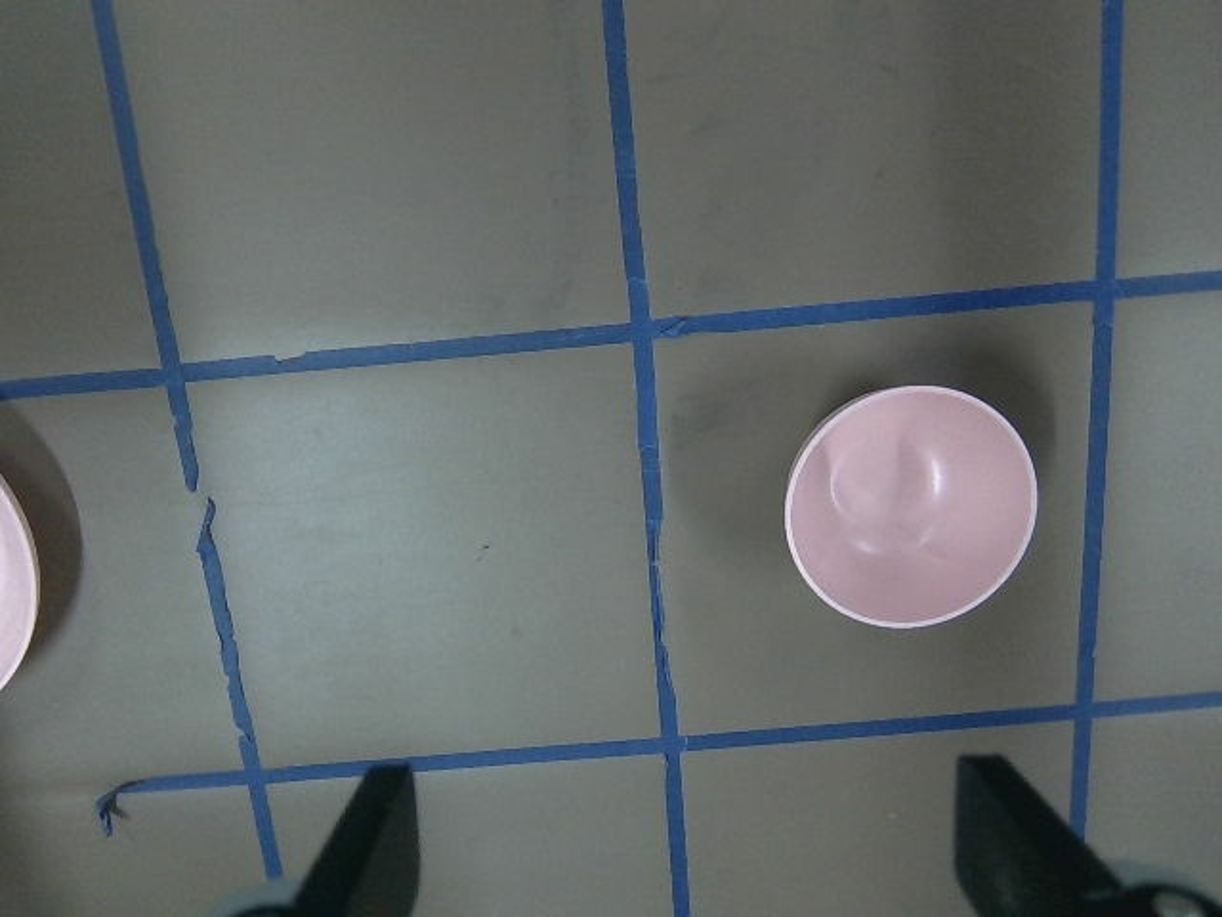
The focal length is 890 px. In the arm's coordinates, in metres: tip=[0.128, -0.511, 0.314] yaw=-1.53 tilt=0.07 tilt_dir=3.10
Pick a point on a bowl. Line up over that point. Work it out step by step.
Bowl: at (909, 497)
Going straight down, the gripper lands at: (641, 461)
Gap right in the image ~ 0.141 m
Gap up in the image ~ -0.022 m
Image right, in the arm's axes = (cos(yaw), sin(yaw)) = (cos(-1.53), sin(-1.53)) = (0.041, -0.999)
Image up, in the arm's axes = (-sin(yaw), cos(yaw)) = (0.999, 0.041)
Move = gap right * image right + gap up * image up = 0.141 * (0.041, -0.999) + (-0.022) * (0.999, 0.041) = (-0.016, -0.142) m
New position = tip + move = (0.128, -0.511) + (-0.016, -0.142) = (0.112, -0.653) m
Distance to move = sqrt((-0.016)**2 + (-0.142)**2) = 0.143 m
Lined up to begin with (within 0.02 m)? 0.143 >= 0.02, so no
